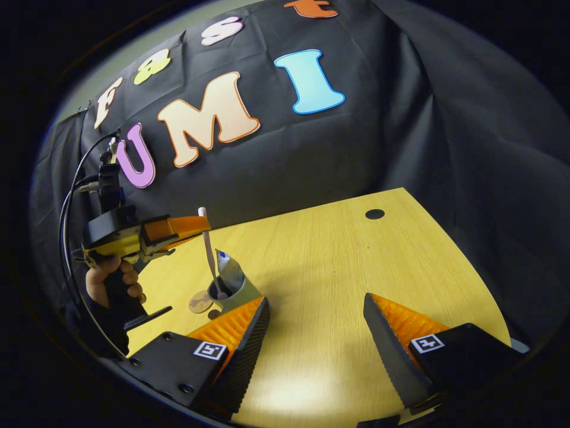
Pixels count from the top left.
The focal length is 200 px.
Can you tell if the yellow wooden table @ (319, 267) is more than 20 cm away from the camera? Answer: yes
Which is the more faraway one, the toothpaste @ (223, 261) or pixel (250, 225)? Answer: Pixel (250, 225), by depth.
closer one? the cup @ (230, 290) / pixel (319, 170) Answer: The cup @ (230, 290) sits closer.
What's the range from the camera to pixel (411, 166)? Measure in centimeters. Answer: Close to 52.9 cm.
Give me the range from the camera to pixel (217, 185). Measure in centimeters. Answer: The camera is 67.2 cm from pixel (217, 185).
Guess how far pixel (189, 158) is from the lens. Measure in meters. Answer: Roughly 0.630 m.
